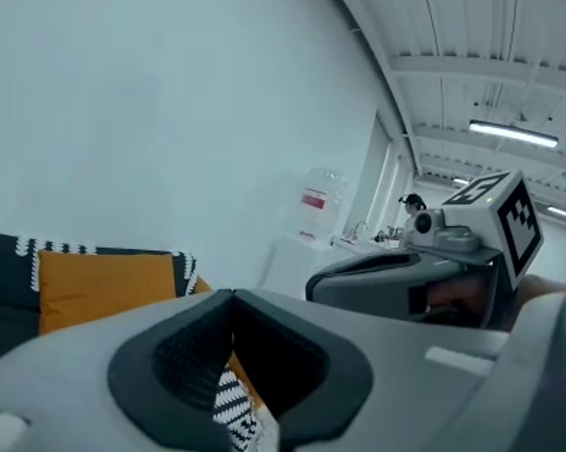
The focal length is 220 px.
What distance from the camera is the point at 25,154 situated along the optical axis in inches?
14.13

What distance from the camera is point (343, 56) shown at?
1.564 meters

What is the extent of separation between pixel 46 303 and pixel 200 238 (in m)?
0.725

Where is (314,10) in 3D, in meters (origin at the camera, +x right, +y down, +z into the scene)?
(0.327, -1.495, 1.131)

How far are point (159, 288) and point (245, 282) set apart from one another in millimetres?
766

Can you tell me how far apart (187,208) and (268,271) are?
87.0 centimetres

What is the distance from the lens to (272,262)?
147.8 centimetres

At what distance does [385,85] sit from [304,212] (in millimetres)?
2373

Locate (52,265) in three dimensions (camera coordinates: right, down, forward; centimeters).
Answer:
(-71.0, 16.8, 45.8)

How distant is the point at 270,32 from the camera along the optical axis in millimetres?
926

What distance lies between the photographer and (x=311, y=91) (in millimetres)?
1363

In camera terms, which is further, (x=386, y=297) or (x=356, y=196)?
(x=356, y=196)

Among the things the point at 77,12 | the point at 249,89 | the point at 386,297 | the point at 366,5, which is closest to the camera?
the point at 386,297

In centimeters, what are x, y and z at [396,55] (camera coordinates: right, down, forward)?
(141.3, -182.6, 198.1)

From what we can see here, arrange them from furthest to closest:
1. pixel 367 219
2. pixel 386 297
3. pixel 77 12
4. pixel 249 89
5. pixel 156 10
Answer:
1. pixel 367 219
2. pixel 249 89
3. pixel 156 10
4. pixel 77 12
5. pixel 386 297

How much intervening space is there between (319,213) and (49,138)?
1374 millimetres

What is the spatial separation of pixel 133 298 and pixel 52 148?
59.3 cm

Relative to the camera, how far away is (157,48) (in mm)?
560

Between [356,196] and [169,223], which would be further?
[356,196]

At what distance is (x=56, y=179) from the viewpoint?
0.472 metres

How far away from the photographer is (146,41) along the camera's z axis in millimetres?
515

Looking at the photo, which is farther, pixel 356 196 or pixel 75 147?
pixel 356 196

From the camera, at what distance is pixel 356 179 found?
2470mm
